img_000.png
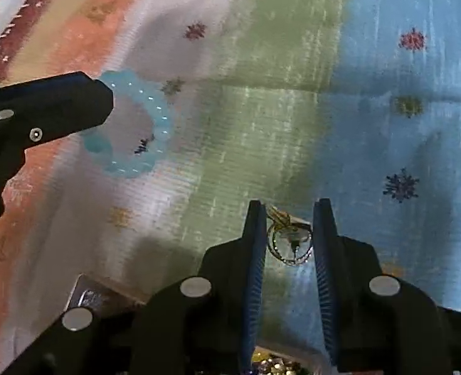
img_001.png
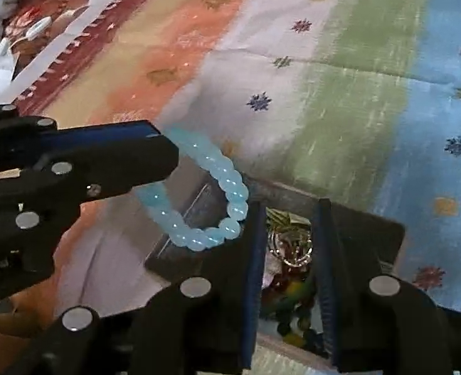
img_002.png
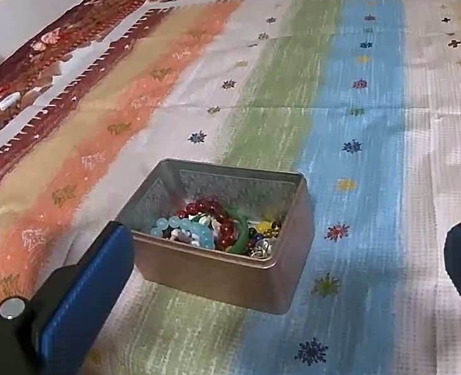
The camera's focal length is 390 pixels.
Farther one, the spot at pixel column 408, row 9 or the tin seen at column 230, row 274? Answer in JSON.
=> {"value": "spot at pixel column 408, row 9"}
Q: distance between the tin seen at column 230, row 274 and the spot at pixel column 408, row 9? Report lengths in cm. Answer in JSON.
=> {"value_cm": 61.1}
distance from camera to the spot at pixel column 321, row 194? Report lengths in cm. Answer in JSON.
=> {"value_cm": 37.3}
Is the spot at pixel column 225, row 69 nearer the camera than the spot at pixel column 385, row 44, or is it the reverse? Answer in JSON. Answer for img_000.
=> {"value": "spot at pixel column 385, row 44"}
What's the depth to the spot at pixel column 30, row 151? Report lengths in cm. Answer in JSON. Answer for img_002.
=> {"value_cm": 54.7}
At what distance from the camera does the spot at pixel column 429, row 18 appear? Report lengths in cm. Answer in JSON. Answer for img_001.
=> {"value_cm": 35.7}
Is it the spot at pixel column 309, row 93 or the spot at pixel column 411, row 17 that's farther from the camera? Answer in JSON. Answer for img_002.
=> {"value": "spot at pixel column 411, row 17"}
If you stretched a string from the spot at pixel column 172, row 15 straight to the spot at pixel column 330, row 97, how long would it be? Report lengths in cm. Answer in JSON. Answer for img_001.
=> {"value_cm": 27.4}
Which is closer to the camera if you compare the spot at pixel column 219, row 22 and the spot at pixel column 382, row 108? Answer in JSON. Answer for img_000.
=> {"value": "spot at pixel column 382, row 108"}
